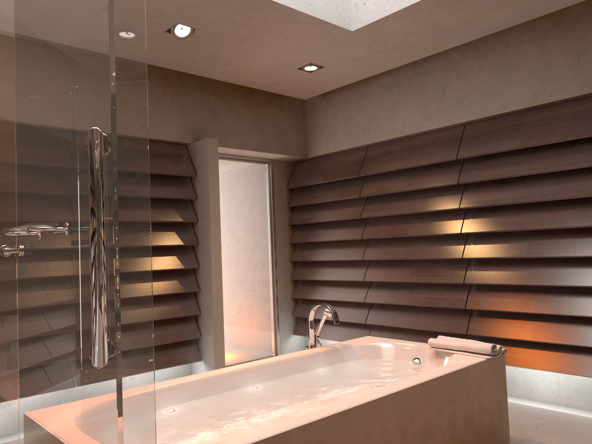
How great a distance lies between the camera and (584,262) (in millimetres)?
3319

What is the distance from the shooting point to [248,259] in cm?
500

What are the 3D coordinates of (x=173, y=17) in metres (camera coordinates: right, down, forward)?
(-0.74, -1.24, 3.09)

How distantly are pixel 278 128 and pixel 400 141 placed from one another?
1.23m

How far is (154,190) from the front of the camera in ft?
13.2

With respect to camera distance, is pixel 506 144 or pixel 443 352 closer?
pixel 443 352

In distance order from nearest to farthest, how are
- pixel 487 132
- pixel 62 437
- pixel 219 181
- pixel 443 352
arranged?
pixel 62 437 → pixel 443 352 → pixel 487 132 → pixel 219 181

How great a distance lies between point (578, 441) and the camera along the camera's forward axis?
2699 mm

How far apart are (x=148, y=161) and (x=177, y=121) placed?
3.45 meters

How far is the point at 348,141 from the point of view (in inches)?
190

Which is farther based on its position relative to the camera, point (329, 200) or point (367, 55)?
point (329, 200)

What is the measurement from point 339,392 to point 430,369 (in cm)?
63

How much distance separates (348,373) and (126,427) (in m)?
1.90

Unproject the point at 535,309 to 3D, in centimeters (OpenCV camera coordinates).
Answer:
(162, 59, 348)

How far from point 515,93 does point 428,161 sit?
80 cm

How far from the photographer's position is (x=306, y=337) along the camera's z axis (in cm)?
539

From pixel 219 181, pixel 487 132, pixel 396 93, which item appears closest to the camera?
pixel 487 132

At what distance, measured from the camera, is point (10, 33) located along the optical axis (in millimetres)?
898

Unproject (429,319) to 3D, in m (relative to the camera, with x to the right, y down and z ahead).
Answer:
(1.07, 0.78, 4.13)

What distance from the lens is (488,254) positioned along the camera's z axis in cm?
373

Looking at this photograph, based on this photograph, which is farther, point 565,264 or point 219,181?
point 219,181

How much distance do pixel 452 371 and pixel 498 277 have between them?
1.61 meters

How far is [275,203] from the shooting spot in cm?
525
